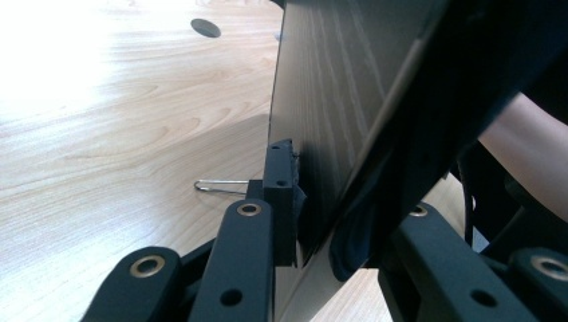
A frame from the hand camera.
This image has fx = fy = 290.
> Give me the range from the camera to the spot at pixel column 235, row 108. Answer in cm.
That's 39 cm.
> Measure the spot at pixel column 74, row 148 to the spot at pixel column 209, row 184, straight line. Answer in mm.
About 126 mm.
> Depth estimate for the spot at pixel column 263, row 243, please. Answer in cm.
Somewhere near 6 cm.
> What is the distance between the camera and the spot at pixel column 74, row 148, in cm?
Roughly 26 cm from the viewpoint.
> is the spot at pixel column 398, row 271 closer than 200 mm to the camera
Yep
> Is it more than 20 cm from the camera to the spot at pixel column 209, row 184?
Yep
